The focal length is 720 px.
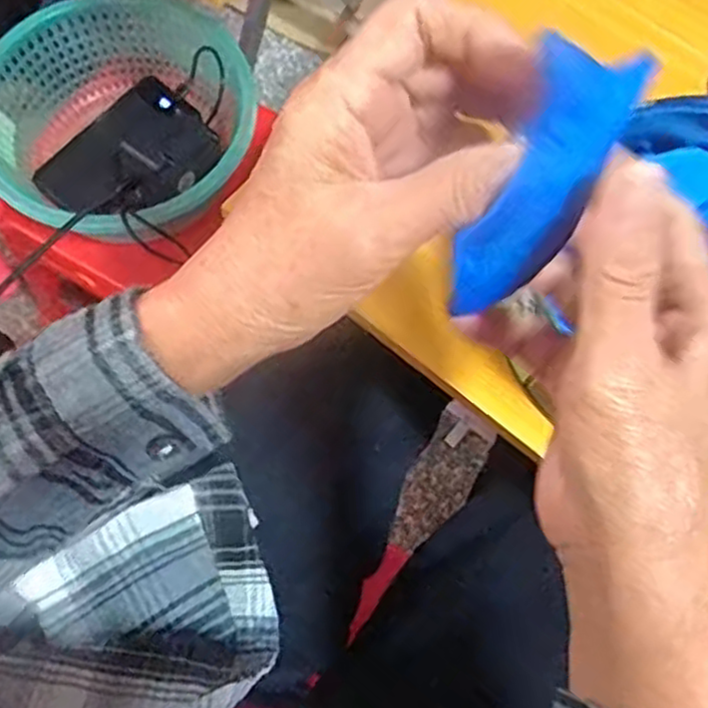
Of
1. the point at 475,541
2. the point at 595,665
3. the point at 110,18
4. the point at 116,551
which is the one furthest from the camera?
the point at 110,18

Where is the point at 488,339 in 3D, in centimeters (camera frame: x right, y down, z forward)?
(5.2, -0.6, 28.3)

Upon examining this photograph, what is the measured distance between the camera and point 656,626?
0.700 feet

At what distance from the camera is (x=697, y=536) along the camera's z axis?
0.700ft

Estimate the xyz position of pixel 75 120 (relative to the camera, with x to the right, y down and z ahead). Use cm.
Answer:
(-27.9, -23.4, 72.5)

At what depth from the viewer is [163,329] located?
239mm

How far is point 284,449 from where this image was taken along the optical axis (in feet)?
1.598

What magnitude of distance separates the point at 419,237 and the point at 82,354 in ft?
0.387

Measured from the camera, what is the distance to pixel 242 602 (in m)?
0.423

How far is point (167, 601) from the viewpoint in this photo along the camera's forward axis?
0.415m

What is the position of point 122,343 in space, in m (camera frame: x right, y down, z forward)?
(-0.077, -0.003, 0.240)

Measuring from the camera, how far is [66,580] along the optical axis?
0.391 m

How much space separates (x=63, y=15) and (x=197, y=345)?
56.5cm

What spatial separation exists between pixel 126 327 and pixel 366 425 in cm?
29.0

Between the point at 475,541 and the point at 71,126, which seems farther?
the point at 71,126

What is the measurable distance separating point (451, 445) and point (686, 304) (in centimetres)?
29.2

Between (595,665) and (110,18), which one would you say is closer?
(595,665)

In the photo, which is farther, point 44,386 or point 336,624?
point 336,624

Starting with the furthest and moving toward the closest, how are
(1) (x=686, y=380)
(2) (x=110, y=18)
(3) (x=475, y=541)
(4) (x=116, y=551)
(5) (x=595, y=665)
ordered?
(2) (x=110, y=18), (3) (x=475, y=541), (4) (x=116, y=551), (5) (x=595, y=665), (1) (x=686, y=380)

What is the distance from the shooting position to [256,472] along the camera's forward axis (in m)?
0.475

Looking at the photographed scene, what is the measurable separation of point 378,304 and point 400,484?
0.186 metres

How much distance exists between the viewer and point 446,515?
50.3 centimetres

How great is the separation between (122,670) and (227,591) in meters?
0.072
